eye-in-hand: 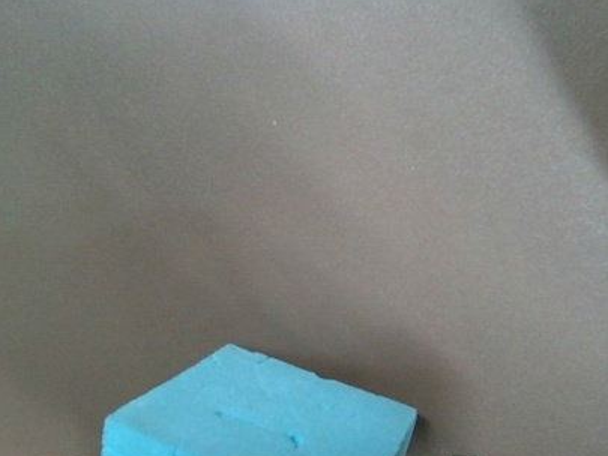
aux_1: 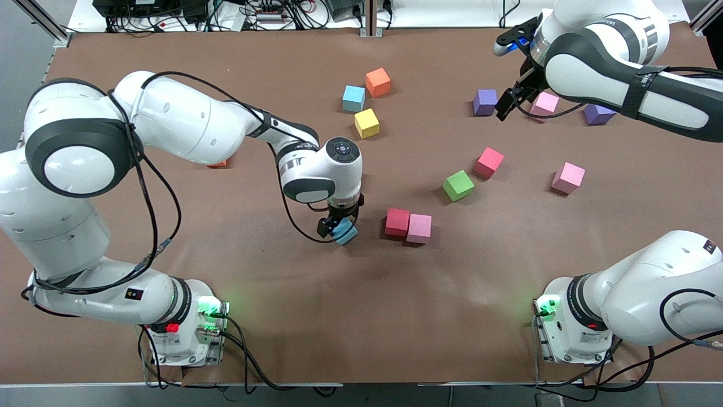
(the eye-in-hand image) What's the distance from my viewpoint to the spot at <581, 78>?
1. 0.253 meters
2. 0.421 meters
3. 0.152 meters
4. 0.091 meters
3
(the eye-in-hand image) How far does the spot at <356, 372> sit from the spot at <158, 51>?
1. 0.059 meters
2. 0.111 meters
2
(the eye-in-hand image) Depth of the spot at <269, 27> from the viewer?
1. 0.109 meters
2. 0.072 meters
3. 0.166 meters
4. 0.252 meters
3
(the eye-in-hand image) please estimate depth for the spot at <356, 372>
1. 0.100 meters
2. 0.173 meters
2
